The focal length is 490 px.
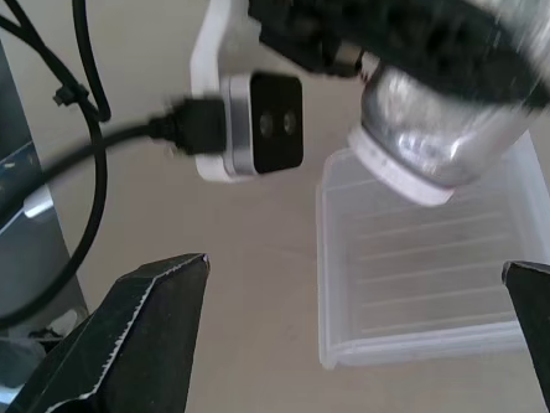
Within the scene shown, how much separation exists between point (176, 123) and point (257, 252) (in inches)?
4.96

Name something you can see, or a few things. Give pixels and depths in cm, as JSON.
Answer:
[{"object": "box", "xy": [432, 262], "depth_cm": 23.7}]

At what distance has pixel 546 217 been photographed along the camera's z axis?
0.669ft

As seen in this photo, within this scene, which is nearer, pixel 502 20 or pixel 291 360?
pixel 502 20

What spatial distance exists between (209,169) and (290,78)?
45 mm

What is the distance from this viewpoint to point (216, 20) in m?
0.165

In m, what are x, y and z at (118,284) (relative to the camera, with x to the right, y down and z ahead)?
(-0.024, 0.012, 0.077)

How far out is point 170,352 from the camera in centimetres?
7.9

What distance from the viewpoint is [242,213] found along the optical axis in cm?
29.7

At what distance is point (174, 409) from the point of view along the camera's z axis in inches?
3.13

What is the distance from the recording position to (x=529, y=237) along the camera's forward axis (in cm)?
22.4

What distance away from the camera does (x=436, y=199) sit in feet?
0.536

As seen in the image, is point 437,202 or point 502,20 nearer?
point 502,20

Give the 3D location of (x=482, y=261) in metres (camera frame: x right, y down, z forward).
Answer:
(0.100, 0.026, 0.228)

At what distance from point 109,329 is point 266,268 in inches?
8.10

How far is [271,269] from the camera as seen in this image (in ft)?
0.888

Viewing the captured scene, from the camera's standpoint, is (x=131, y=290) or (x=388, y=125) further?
(x=388, y=125)

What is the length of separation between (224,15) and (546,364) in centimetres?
13.7
